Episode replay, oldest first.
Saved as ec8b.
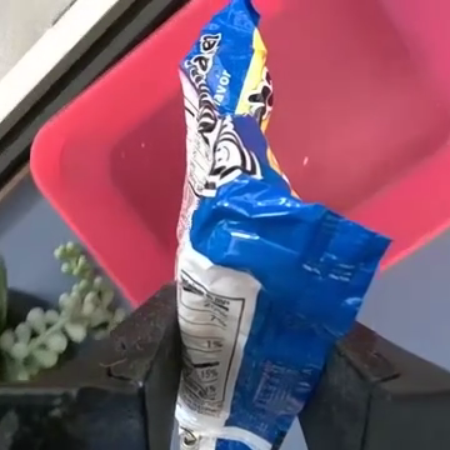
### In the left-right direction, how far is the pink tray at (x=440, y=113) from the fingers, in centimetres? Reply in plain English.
Around 11.4 cm right.

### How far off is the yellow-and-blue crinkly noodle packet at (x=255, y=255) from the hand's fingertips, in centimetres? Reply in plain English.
The fingertips are 4.8 cm from the yellow-and-blue crinkly noodle packet at (x=255, y=255).

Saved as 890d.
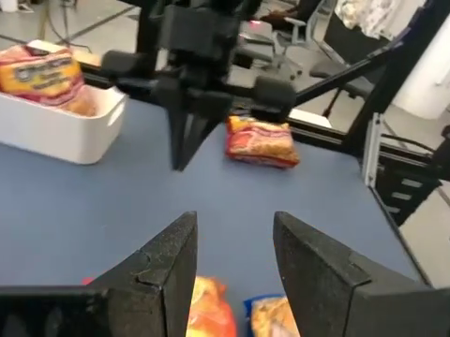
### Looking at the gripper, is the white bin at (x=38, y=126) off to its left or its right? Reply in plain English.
For the white bin at (x=38, y=126), it's left.

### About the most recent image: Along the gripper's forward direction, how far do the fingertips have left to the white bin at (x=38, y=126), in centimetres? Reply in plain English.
Approximately 28.5 cm.

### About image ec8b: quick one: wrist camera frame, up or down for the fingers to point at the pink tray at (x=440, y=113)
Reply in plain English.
Needs to go up.

